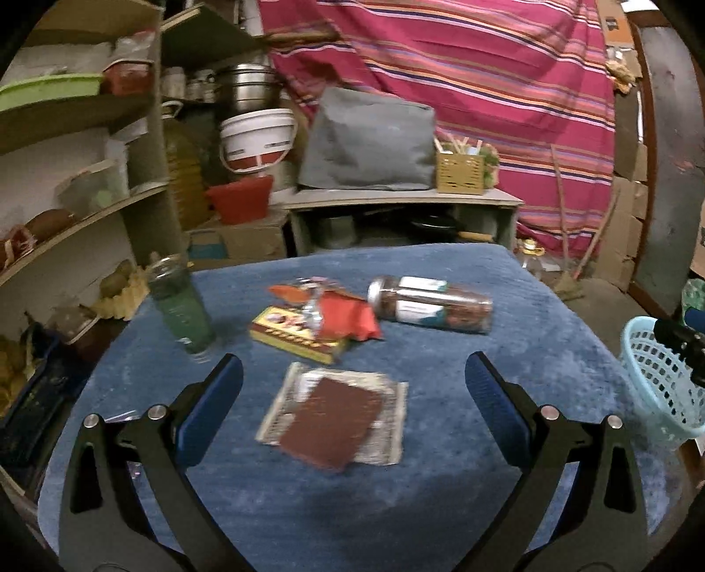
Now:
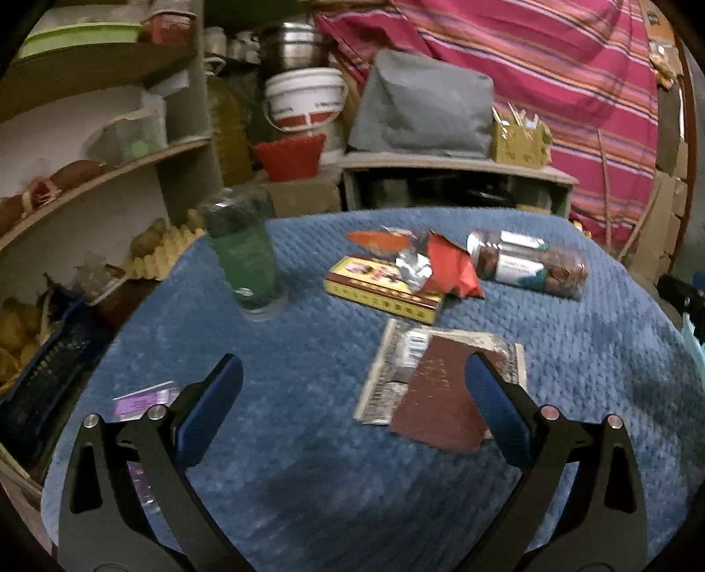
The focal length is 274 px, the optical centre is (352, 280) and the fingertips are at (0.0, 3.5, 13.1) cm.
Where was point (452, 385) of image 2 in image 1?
[331, 417]
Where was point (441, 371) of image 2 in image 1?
[322, 406]
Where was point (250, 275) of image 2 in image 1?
[188, 328]
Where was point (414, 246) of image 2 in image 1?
[312, 301]
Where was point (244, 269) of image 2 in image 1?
[183, 324]
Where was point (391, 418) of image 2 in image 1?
[280, 441]
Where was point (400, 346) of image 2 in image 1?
[297, 385]
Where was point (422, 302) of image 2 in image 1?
[320, 347]
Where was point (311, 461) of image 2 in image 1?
[226, 470]
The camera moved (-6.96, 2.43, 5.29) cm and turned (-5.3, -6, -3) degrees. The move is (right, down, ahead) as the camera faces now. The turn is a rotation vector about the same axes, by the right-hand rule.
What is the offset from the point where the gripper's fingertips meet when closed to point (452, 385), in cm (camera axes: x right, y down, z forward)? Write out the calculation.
Same point in image 1: (331, 417)
Lens distortion: too large to triangulate
Depth ≈ 16.3 cm
Right of the camera ≈ 6.6 cm
Down from the camera ≈ 6.9 cm
From the fingertips = (right, down, depth) − fingertips = (6.6, 6.9, 16.3) − (0.0, 3.5, 13.1) = (6.6, 3.4, 3.2) cm
Would the fingertips close on that exact spot? no
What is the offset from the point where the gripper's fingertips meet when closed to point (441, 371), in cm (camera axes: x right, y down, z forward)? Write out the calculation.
Same point in image 1: (322, 406)
Lens distortion: too large to triangulate
Depth ≈ 17.4 cm
Right of the camera ≈ 6.1 cm
Down from the camera ≈ 6.3 cm
From the fingertips = (right, down, depth) − fingertips = (6.1, 6.3, 17.4) − (0.0, 3.5, 13.1) = (6.1, 2.8, 4.3) cm
Would the fingertips close on that exact spot? no
